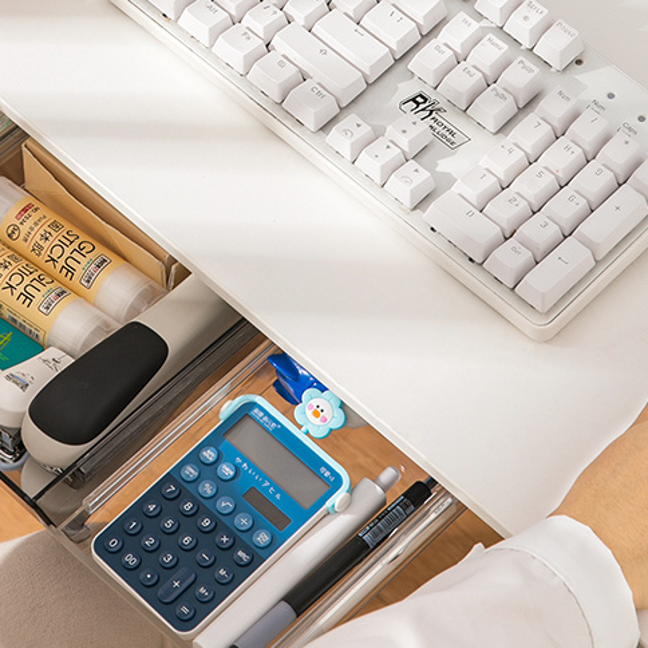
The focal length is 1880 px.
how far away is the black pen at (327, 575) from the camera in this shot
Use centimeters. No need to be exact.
Approx. 88 centimeters

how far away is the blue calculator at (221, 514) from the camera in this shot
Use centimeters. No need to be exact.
Approx. 90 centimeters

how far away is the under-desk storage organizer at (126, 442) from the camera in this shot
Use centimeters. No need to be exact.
Approx. 92 centimeters

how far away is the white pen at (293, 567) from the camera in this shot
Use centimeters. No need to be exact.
Approx. 88 centimeters

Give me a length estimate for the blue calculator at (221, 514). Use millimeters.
Approx. 112 millimeters

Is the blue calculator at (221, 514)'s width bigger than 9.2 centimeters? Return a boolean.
False

